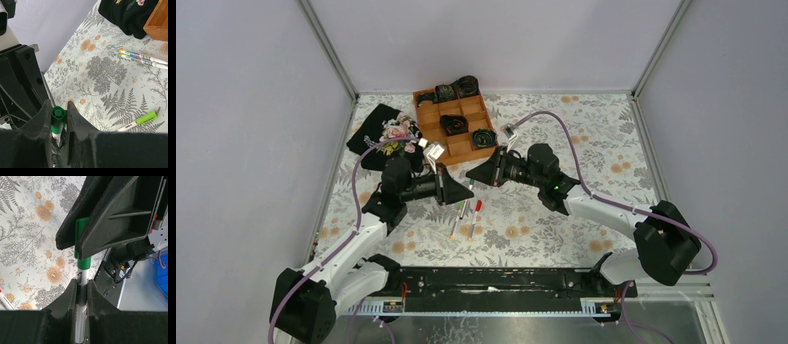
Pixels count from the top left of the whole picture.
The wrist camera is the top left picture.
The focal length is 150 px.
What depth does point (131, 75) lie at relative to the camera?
38.4 centimetres

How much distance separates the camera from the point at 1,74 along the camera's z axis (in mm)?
152

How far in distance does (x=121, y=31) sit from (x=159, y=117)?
261mm

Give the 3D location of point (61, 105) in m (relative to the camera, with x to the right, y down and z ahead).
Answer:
(-0.081, 0.076, 0.523)

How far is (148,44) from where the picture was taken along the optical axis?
38.3 centimetres

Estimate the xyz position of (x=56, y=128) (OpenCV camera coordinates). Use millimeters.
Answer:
(-23, 39, 128)

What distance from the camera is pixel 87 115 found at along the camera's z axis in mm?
426

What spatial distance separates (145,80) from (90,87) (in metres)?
0.155

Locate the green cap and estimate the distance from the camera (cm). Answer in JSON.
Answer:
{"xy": [58, 117], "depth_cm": 12.1}

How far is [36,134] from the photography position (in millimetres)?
68

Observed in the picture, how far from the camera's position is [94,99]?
0.430 metres

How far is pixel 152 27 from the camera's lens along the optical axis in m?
0.335

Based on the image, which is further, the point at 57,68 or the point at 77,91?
the point at 57,68

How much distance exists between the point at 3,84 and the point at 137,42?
350mm

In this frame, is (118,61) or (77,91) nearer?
(118,61)

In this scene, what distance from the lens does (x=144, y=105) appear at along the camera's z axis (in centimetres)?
33.6

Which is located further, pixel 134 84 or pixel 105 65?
pixel 105 65

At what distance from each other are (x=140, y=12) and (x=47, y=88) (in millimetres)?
426
